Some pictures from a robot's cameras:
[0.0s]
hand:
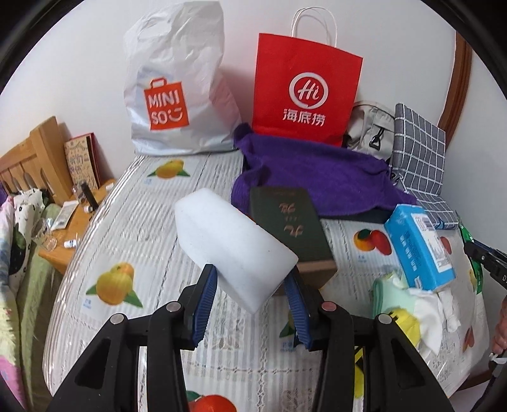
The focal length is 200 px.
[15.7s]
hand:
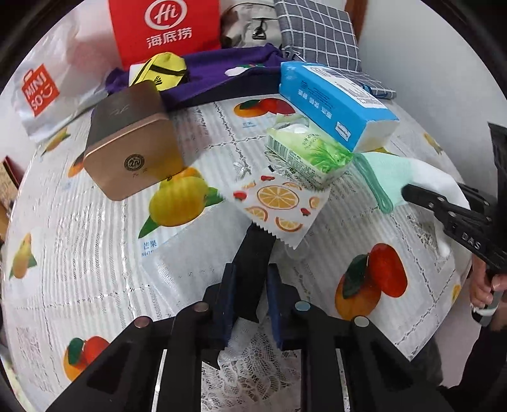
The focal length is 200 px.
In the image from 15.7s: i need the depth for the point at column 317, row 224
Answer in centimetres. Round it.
The point at column 317, row 224 appears at a camera distance of 15 centimetres.

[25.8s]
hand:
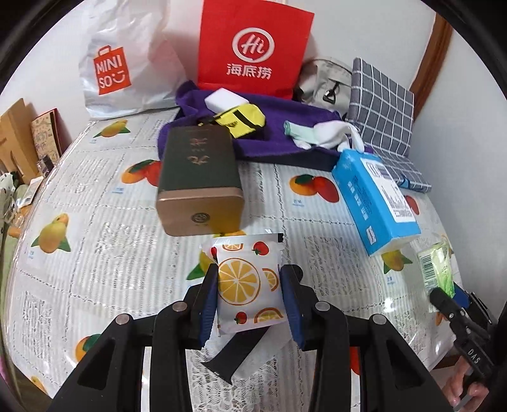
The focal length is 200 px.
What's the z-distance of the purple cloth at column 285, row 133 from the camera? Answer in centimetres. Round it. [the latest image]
The purple cloth at column 285, row 133 sits 32 centimetres from the camera.

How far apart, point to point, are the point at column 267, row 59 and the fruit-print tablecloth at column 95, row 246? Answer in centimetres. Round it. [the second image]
The point at column 267, row 59 and the fruit-print tablecloth at column 95, row 246 sit about 44 centimetres from each other.

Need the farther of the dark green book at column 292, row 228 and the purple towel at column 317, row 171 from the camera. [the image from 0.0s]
In terms of distance to the camera, between the dark green book at column 292, row 228 and the purple towel at column 317, row 171 the larger belongs to the purple towel.

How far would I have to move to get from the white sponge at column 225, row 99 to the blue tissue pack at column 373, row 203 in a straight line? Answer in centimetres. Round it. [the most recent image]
The white sponge at column 225, row 99 and the blue tissue pack at column 373, row 203 sit about 31 centimetres from each other.

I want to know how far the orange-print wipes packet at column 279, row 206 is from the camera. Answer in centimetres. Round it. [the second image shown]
The distance between the lens and the orange-print wipes packet at column 279, row 206 is 14 centimetres.

